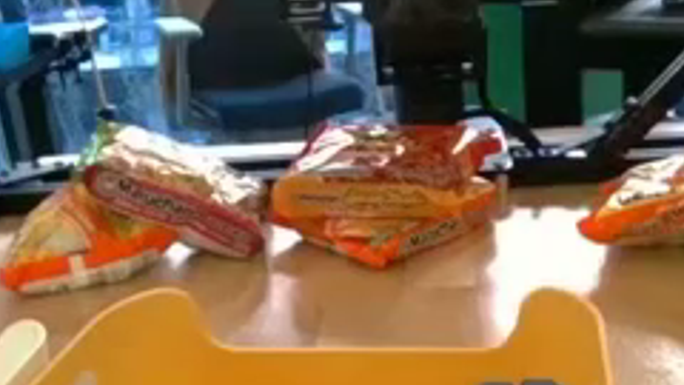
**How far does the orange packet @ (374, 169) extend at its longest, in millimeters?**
128

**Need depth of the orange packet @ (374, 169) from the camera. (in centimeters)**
61.5

